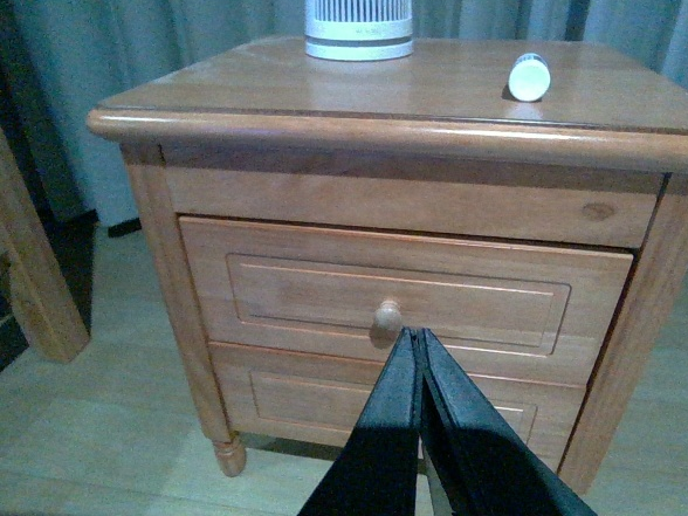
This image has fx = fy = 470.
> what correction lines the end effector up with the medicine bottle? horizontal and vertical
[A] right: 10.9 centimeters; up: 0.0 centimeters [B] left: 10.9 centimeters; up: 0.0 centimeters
[A] right: 10.9 centimeters; up: 0.0 centimeters
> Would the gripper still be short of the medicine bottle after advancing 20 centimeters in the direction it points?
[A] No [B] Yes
[B] Yes
